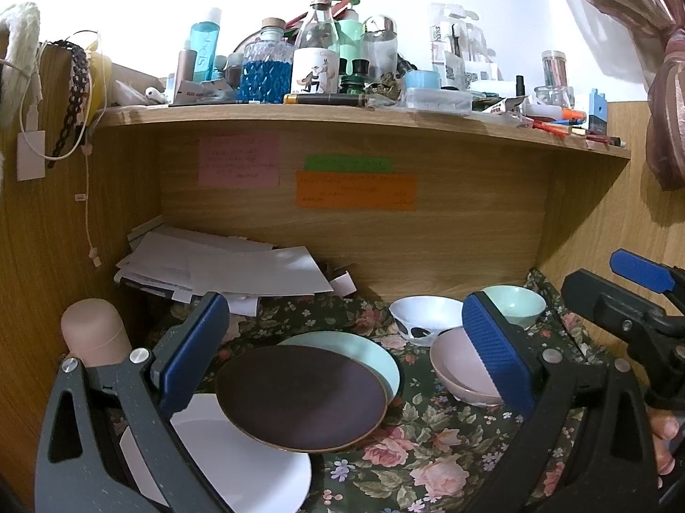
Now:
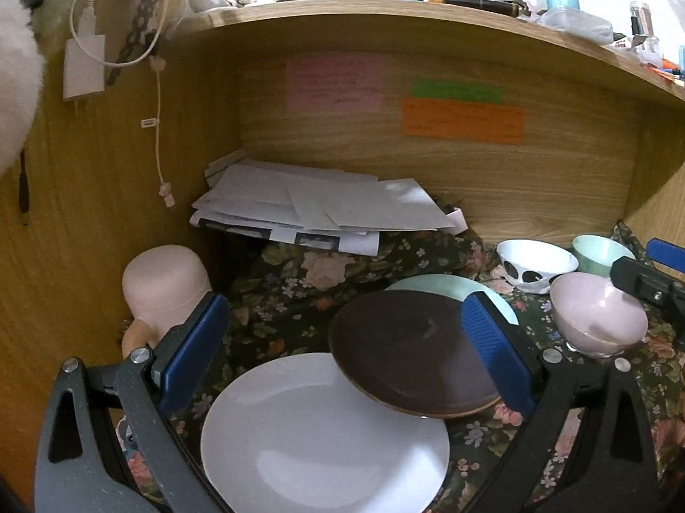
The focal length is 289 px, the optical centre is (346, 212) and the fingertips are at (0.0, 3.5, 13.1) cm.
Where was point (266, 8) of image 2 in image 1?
[160, 112]
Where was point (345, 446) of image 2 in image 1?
[227, 470]
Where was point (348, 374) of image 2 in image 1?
[229, 415]
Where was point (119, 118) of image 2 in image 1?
[56, 194]
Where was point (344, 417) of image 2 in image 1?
[228, 447]
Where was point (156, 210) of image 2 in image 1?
[84, 270]
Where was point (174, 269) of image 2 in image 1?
[100, 317]
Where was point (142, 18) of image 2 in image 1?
[71, 116]
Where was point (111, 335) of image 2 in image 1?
[50, 365]
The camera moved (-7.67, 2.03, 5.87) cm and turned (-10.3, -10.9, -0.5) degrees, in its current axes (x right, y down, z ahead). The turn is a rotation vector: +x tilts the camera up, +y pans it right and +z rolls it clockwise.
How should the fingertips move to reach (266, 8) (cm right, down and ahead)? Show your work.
Same point in image 1: (160, 112)
Lens distortion: too large to triangulate
Estimated depth ~ 18.5 cm
Right of the camera ~ -6.4 cm
Down from the camera ~ -16.6 cm
From the fingertips = (right, down, depth) - fingertips = (-6.4, -16.6, 18.5) - (0.0, 3.5, 13.1) = (-6.4, -20.1, 5.4) cm
Would closing now pinch that exact spot? no
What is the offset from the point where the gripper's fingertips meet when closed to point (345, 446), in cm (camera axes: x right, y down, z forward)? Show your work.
Same point in image 1: (227, 470)
Lens distortion: too large to triangulate
Estimated depth ~ 18.2 cm
Right of the camera ~ 0.0 cm
Down from the camera ~ 19.5 cm
From the fingertips = (right, down, depth) - fingertips = (0.0, 19.5, 18.2) - (0.0, 3.5, 13.1) = (0.0, 16.0, 5.1) cm
Would closing now pinch that exact spot? no
